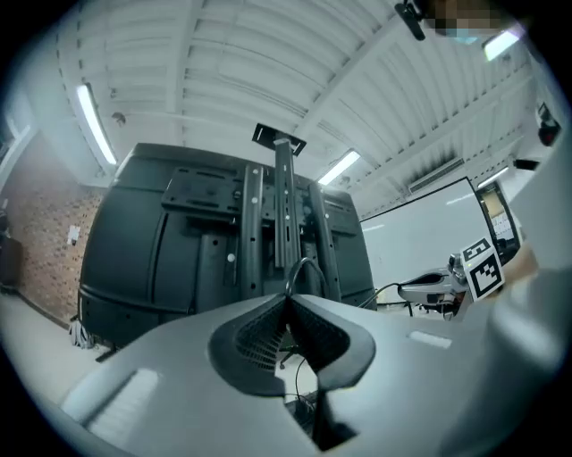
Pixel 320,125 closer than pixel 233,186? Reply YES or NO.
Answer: NO
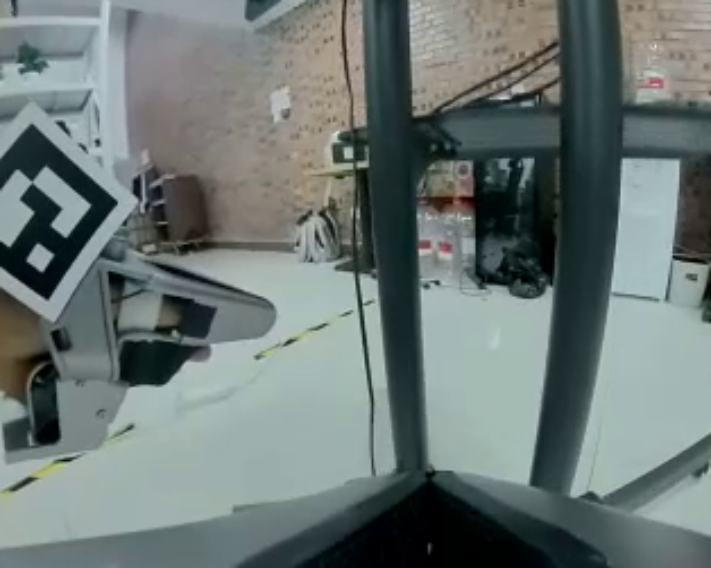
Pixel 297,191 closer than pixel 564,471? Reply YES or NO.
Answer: NO
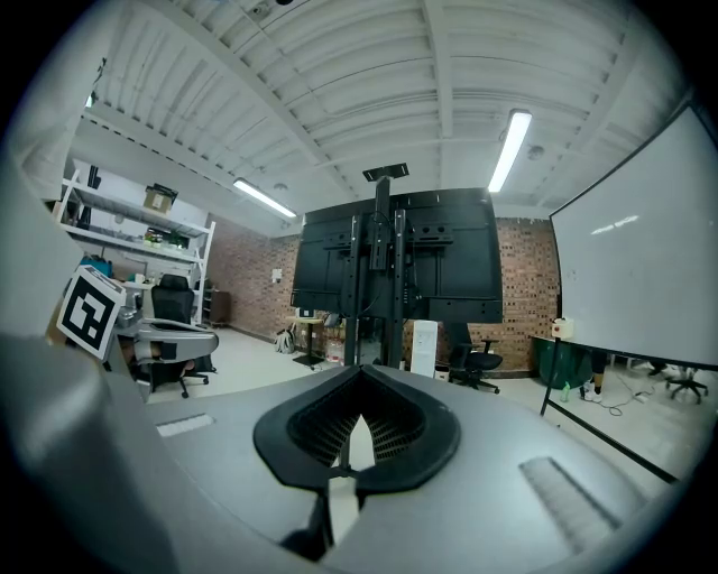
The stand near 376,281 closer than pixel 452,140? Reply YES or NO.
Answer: YES
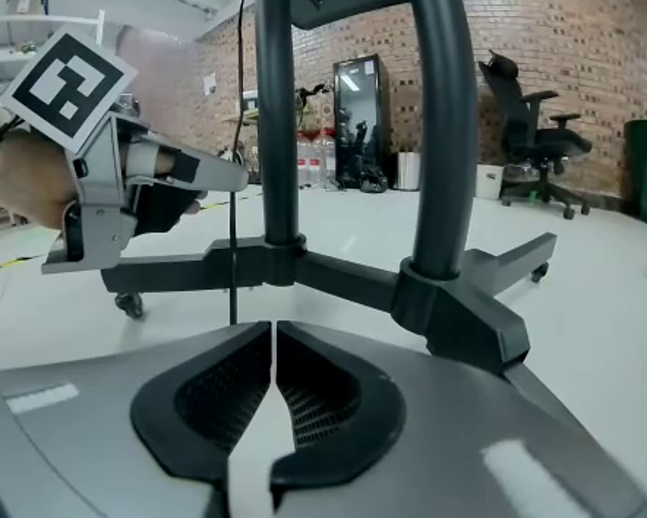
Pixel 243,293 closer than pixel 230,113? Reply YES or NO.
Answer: YES
